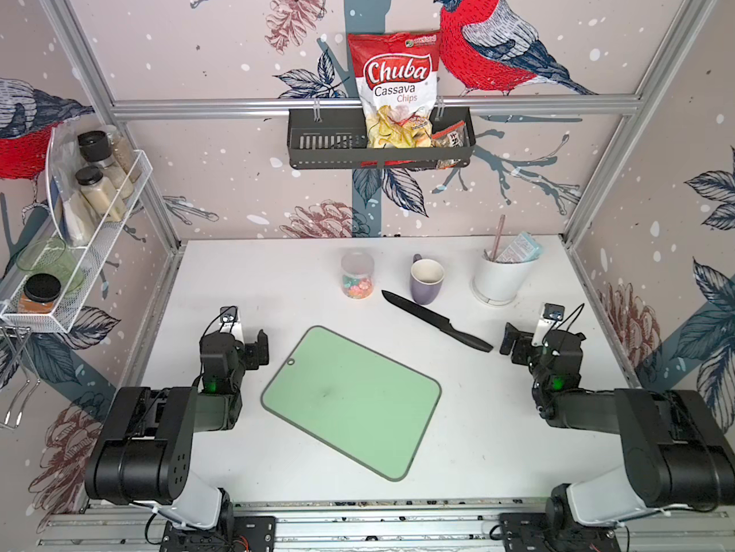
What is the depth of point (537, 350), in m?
0.831
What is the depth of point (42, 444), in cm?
77.2
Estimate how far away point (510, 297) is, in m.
1.069
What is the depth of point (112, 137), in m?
0.847
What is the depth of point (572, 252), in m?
1.263
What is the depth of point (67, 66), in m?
0.845
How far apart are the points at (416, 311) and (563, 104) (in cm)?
58.3
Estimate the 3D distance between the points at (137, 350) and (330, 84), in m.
0.803
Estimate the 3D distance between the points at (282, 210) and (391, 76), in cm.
53.1
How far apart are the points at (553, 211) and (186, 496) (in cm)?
115.7
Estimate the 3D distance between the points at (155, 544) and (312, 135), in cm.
86.0
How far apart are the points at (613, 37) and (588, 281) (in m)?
0.612
